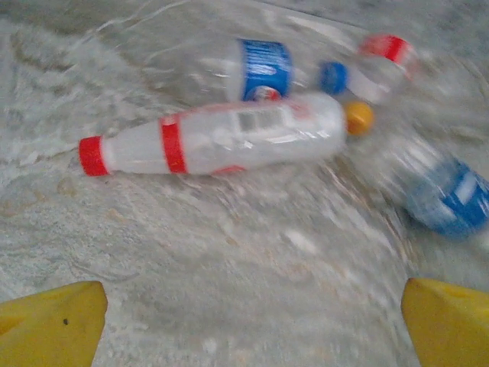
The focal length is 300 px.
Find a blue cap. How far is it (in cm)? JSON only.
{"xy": [333, 74], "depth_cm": 28.4}
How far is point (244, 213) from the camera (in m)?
0.265
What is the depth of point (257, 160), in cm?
23.0
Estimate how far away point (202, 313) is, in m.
0.235
